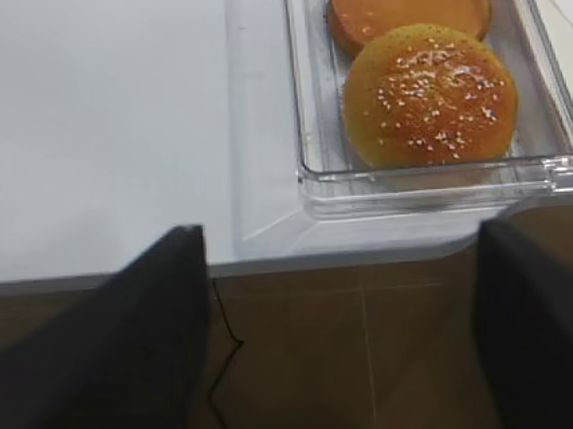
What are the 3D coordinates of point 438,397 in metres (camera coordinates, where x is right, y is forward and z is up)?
(0.242, 1.071, -0.289)

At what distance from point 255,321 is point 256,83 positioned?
810 mm

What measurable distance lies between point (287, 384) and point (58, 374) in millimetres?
1048

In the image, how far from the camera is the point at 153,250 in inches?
4.27

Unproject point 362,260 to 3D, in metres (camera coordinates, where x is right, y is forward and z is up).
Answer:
(0.039, 0.336, -0.023)

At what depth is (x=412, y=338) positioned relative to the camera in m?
1.11

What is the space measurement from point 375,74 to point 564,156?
98 millimetres

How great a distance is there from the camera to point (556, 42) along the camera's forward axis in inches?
14.86

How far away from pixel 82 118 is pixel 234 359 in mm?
802

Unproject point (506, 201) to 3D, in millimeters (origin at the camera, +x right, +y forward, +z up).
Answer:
(106, 313, 6)

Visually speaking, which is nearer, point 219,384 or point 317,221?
point 317,221

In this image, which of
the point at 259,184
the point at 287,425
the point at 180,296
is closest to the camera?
the point at 180,296

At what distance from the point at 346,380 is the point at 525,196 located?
2.744 ft

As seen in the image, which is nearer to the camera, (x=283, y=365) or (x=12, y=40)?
(x=12, y=40)

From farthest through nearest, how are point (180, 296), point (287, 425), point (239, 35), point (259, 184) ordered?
1. point (287, 425)
2. point (239, 35)
3. point (259, 184)
4. point (180, 296)

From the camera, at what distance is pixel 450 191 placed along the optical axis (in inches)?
11.39

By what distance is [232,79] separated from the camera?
371 mm

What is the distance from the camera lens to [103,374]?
2.99 inches

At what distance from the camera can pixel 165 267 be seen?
0.10m

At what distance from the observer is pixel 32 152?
35.4cm

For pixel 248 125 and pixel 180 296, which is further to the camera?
pixel 248 125

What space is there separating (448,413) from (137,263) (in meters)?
1.04

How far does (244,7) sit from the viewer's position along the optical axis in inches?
15.56
